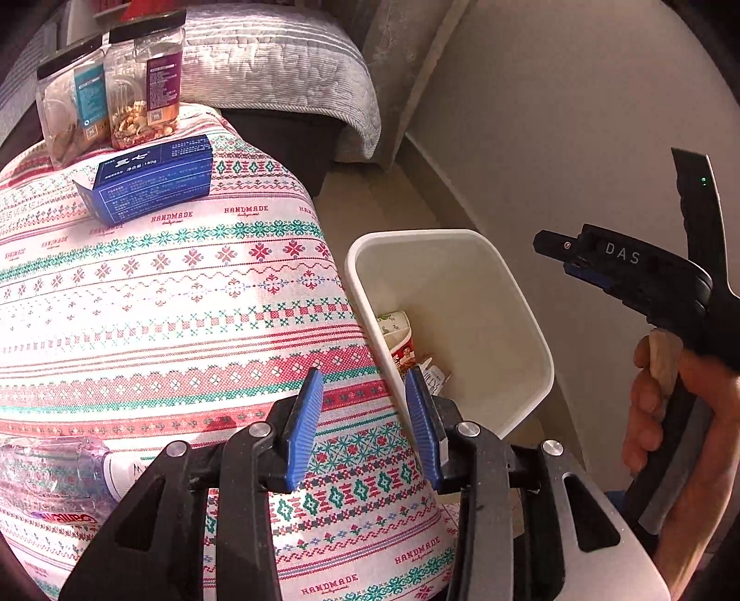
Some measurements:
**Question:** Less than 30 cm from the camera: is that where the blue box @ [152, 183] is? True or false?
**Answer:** True

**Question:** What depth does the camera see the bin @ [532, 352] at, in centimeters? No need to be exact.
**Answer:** 31 cm

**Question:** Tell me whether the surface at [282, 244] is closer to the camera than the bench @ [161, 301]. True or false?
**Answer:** False

